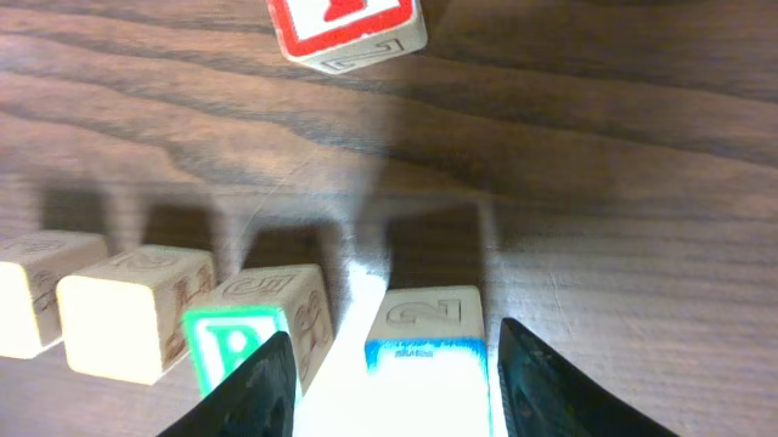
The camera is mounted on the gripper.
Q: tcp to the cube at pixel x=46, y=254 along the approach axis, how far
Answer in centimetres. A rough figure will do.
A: 3
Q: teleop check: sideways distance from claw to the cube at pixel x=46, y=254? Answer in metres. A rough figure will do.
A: left: 0.11
